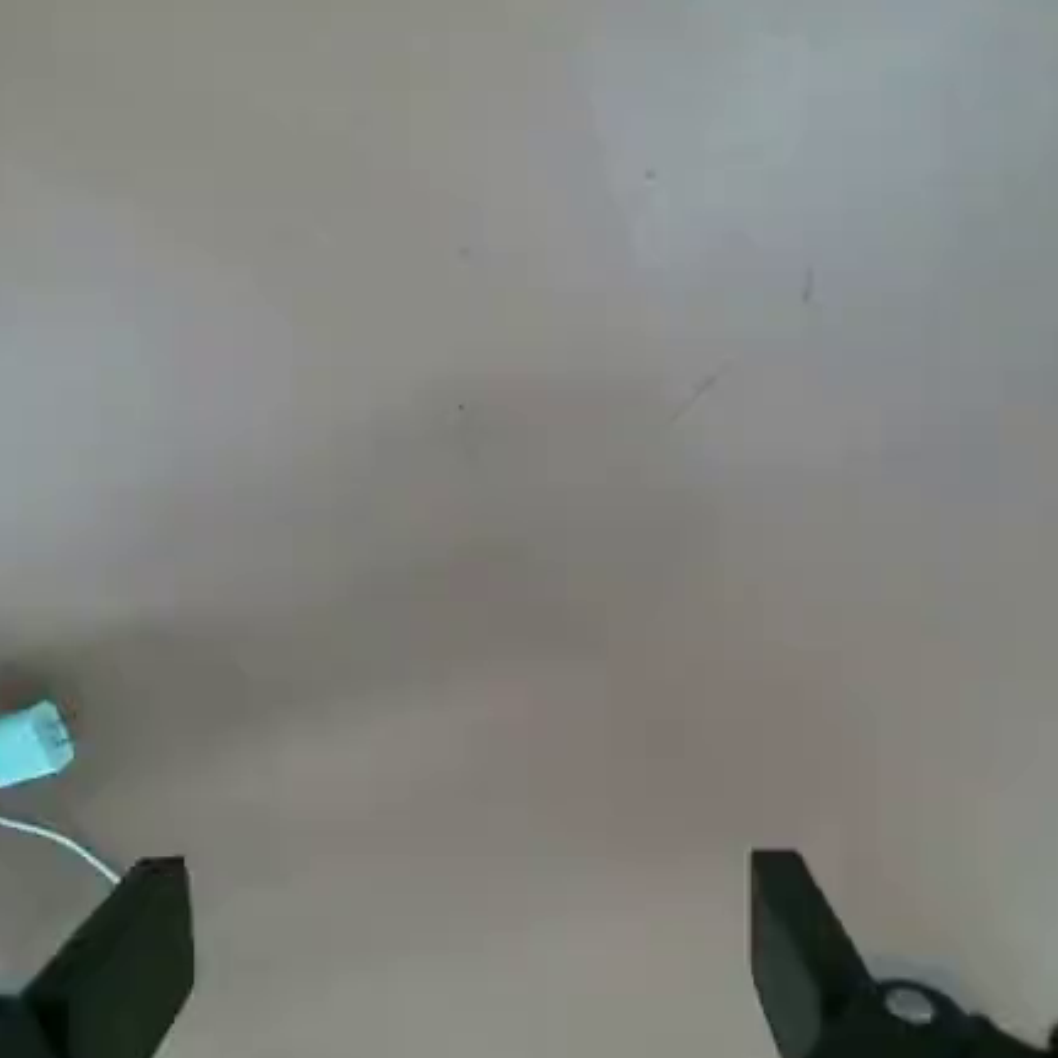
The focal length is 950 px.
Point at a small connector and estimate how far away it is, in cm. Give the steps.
Location: (23, 745)
Opposite edges: (11, 713), (31, 779)
Size in pixels = √((31 - 11)² + (779 - 713)²) = 69 px
True size ≈ 4.3 cm
Depth = focal length × true size / size in pixels = 950 × 4.3 / 69 = 59.2 cm
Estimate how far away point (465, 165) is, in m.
0.488
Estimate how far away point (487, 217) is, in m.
0.494
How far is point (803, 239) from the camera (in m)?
0.484
